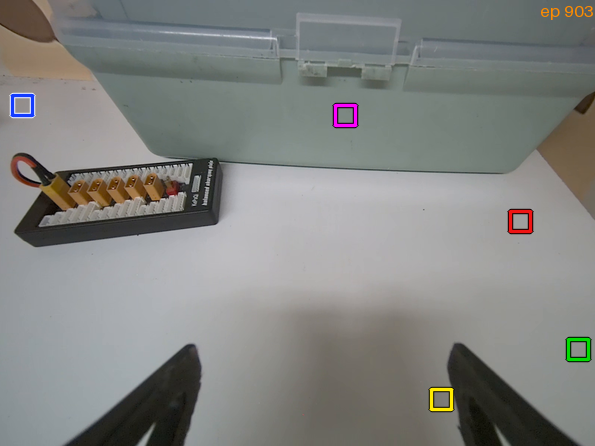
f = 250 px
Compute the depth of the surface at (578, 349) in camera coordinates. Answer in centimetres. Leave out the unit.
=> 15.5
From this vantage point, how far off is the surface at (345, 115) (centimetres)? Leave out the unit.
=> 20.0
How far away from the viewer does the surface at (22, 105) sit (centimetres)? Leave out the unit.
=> 36.6
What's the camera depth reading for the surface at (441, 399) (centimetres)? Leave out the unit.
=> 14.4
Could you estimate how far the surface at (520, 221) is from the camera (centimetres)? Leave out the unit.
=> 22.0
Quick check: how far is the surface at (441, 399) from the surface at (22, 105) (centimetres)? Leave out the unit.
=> 56.1
